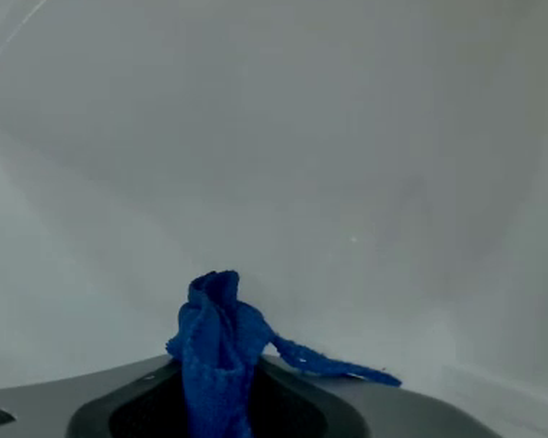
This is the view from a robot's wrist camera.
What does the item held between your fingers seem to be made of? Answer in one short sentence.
It seems to be made of soft, fluffy fabric, like towelling or microfibre.

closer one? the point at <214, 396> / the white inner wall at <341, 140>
The point at <214, 396>

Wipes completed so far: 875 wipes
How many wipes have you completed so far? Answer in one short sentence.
I have completed 875 wipes so far.

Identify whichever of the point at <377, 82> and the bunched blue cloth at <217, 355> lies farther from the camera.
The point at <377, 82>

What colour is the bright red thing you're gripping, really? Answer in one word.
Blue

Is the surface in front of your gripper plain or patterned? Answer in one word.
Plain

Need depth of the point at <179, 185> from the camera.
16.8 cm

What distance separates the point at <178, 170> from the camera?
17.0 cm

